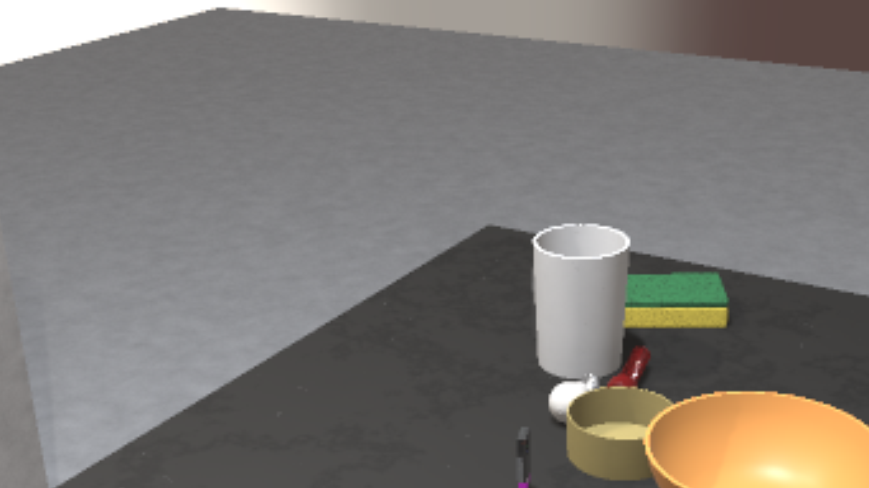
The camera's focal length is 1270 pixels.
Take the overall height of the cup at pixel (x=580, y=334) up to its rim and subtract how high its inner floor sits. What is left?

4.1 inches

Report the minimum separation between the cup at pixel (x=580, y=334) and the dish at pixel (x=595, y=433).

3.1 inches

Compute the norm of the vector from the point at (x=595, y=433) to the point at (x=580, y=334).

4.0 inches

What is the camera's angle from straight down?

69 deg

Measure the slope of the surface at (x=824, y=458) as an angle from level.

54 deg

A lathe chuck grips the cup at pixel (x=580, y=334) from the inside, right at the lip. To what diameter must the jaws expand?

2.9 inches

